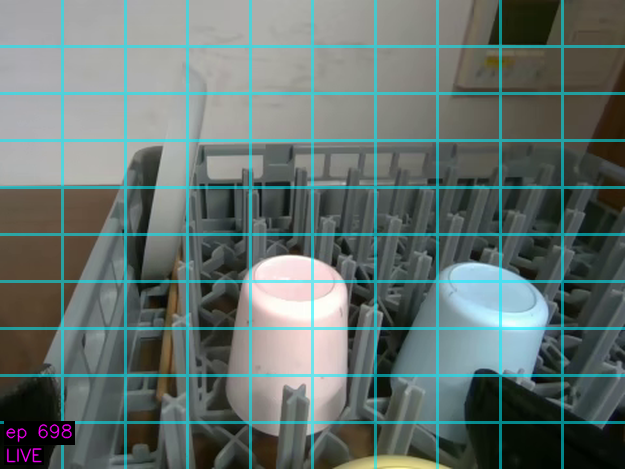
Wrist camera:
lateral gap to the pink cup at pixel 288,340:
Right 0.013 m
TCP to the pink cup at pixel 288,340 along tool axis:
0.101 m
